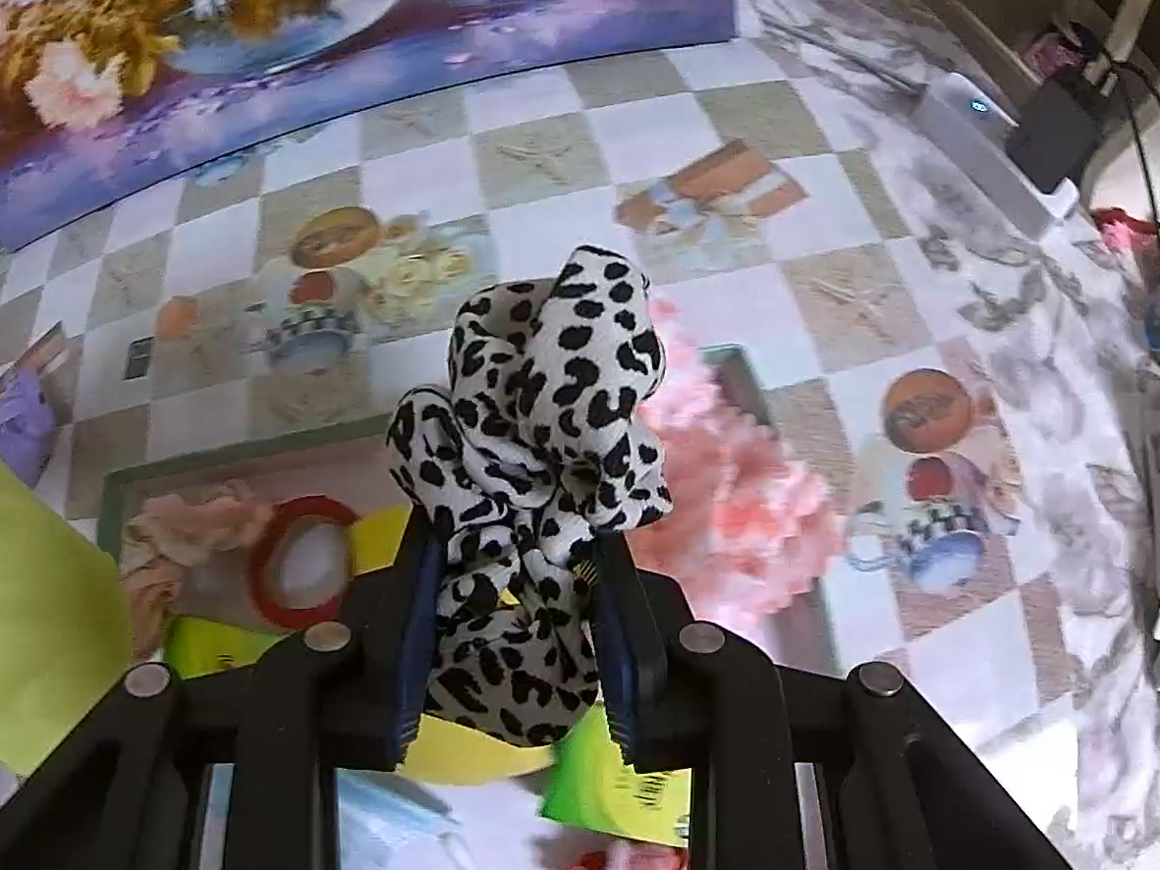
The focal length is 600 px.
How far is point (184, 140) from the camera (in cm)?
34.8
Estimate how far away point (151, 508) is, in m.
0.210
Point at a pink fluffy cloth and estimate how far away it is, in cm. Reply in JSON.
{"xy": [748, 533], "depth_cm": 16.7}
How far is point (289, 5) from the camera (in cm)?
29.7
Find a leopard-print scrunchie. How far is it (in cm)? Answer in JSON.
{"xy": [530, 459], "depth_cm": 10.4}
